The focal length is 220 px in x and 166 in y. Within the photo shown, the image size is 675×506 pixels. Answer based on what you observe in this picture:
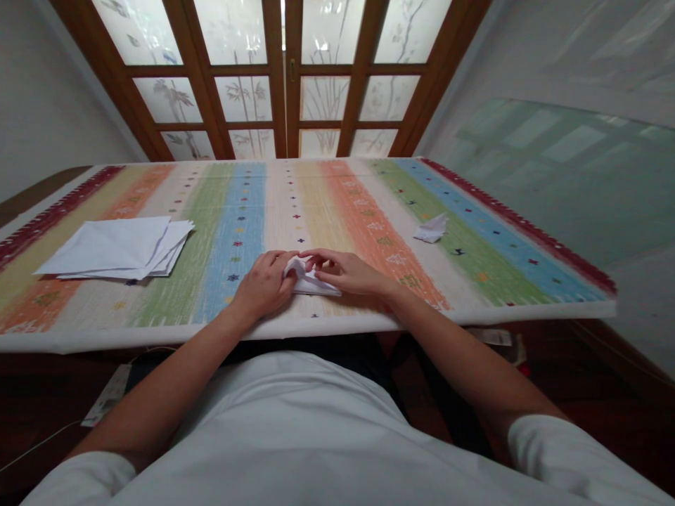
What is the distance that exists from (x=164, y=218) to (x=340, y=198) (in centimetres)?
49.6

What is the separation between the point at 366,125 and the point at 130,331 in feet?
8.138

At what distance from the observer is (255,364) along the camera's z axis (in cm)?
36.2

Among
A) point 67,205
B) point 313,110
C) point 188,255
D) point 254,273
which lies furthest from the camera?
point 313,110

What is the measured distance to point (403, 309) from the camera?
0.354 m

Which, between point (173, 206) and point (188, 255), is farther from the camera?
point (173, 206)

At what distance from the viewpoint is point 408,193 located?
0.751 meters

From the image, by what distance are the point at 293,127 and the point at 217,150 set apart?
0.755m

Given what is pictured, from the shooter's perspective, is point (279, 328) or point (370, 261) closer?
point (279, 328)

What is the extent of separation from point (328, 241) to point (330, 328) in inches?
10.09

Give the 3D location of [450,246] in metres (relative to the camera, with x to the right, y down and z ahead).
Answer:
(0.249, -0.018, 0.566)

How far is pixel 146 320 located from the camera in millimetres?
308

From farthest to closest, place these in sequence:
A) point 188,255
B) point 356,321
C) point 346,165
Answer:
1. point 346,165
2. point 188,255
3. point 356,321

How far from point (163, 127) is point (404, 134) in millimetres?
2139

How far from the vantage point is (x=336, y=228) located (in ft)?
1.852

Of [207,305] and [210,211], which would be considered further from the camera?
[210,211]

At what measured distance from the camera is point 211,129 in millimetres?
1727

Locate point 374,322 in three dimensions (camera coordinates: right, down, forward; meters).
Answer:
(0.058, 0.155, 0.384)

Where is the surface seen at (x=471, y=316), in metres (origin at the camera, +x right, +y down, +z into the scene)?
(0.222, 0.146, 0.431)

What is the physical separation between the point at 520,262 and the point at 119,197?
42.42 inches

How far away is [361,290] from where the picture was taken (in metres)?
0.353

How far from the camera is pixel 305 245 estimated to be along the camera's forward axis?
500 millimetres

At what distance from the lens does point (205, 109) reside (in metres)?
1.587
